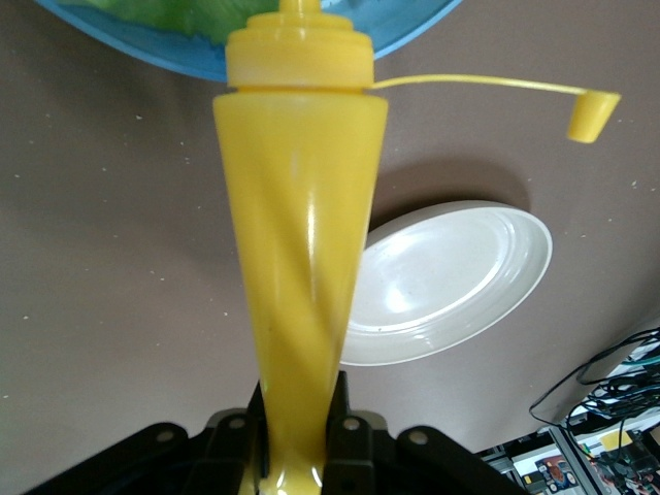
The distance between the lens and point column 233, row 467 is 4 in.
distance from the bottle at column 300, row 259 to point column 6, row 144 is roughly 6 in
The estimated depth of the bottle at column 300, row 259 from the camera is 4 in.
